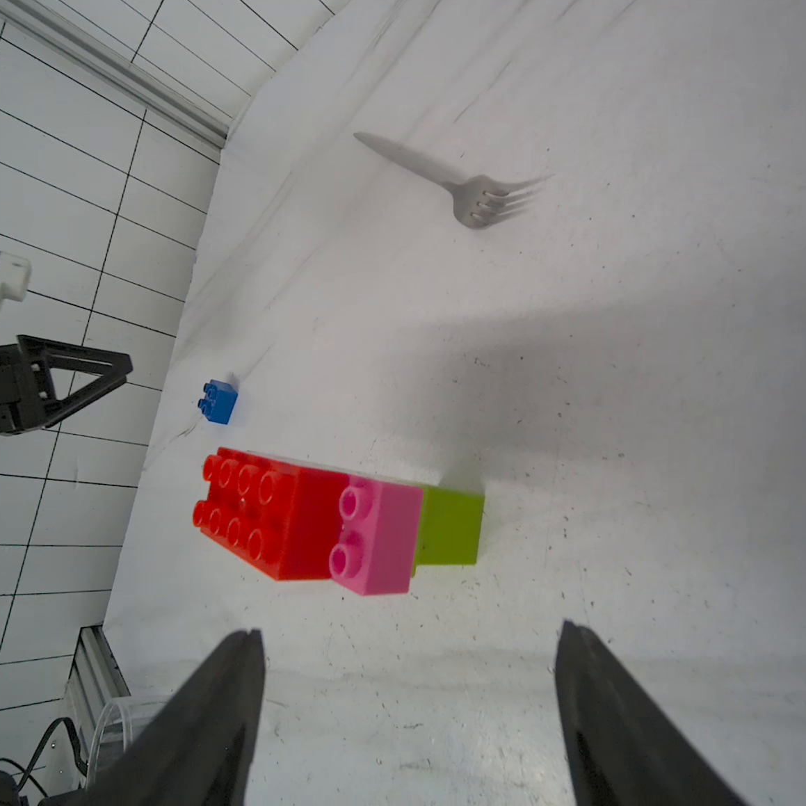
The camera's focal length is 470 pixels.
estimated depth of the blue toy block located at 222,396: 45.3 centimetres
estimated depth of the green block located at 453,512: 21.7 centimetres
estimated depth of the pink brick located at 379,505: 14.3 centimetres
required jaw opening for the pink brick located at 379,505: 2.5 centimetres
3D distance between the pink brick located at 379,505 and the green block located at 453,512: 8.2 centimetres
